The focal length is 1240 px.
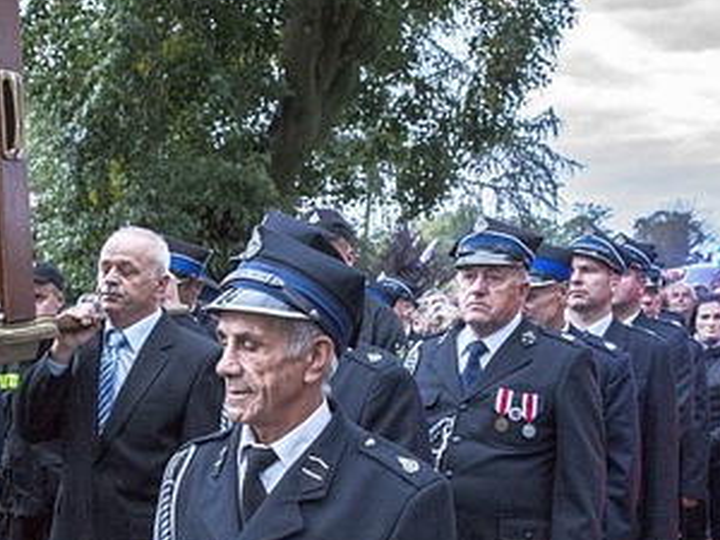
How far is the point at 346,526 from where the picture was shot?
7.91 ft

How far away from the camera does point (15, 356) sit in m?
3.37

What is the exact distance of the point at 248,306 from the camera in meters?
2.49

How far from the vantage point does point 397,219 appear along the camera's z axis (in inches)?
676

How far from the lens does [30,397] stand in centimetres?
411

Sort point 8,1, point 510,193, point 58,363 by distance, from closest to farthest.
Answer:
point 8,1, point 58,363, point 510,193

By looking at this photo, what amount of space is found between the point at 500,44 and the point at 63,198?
21.2ft

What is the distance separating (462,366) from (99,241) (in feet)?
27.4

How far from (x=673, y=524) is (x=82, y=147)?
7.96 meters

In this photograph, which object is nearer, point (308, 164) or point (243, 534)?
point (243, 534)

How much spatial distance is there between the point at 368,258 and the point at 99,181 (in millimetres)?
9944

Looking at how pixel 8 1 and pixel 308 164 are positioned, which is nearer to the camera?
pixel 8 1

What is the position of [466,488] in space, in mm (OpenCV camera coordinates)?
(368, 760, 4343)

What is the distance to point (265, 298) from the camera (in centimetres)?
249

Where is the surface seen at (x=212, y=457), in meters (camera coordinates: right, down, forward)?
(-0.32, 0.41, 2.69)

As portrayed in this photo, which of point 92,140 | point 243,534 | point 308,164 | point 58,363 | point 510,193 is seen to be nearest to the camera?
point 243,534

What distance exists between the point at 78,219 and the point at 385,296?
5.39 m

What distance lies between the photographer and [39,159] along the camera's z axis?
12256 millimetres

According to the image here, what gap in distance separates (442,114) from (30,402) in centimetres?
1274

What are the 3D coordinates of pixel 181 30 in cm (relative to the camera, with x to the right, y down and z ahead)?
(-179, -238, 1248)

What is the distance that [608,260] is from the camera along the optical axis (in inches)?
225

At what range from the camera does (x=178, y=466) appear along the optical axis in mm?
2741

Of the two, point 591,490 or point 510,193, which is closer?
point 591,490
